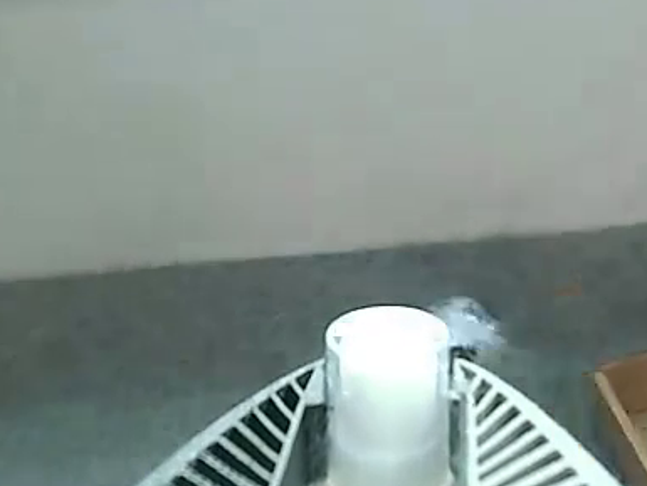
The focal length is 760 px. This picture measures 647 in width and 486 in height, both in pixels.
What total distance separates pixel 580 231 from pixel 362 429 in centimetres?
41.0

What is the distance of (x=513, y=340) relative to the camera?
1.449ft

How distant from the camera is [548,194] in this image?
49.6 cm

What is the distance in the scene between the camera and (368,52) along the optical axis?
1.427 feet

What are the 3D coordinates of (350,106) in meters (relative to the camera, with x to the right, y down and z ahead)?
(0.016, -0.082, 0.458)

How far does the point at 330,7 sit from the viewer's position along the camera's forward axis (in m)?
0.418

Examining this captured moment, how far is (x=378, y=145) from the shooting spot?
47.5cm

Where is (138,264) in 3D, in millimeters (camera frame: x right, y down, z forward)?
(-131, 16, 548)

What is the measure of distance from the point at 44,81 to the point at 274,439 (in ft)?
1.284

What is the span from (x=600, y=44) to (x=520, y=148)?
3.07 inches

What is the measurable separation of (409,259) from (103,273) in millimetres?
221

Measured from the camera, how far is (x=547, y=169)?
484 millimetres

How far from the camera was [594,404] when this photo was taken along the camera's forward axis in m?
0.397

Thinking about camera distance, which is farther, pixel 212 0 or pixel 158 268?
pixel 158 268

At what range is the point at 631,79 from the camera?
0.441 m

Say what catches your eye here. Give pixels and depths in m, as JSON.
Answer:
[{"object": "pale wall", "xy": [335, 86], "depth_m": 0.450}]

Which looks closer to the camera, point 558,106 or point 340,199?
point 558,106

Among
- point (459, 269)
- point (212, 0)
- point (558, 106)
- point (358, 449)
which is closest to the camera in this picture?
point (358, 449)
